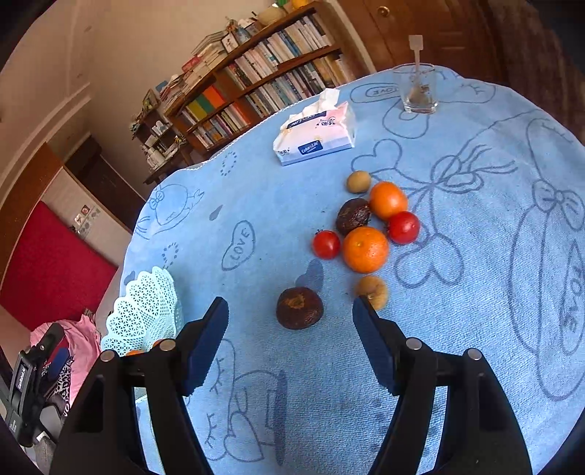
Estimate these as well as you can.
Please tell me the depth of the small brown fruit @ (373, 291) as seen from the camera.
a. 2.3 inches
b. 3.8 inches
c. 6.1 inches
c. 6.1 inches
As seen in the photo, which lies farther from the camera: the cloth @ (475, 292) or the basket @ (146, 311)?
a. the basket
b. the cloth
a. the basket
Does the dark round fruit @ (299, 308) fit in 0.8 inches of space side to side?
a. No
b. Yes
a. No
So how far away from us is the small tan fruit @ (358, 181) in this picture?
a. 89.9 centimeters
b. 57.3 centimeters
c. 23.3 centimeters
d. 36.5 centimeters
c. 23.3 centimeters
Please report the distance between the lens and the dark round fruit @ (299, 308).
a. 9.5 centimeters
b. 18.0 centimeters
b. 18.0 centimeters
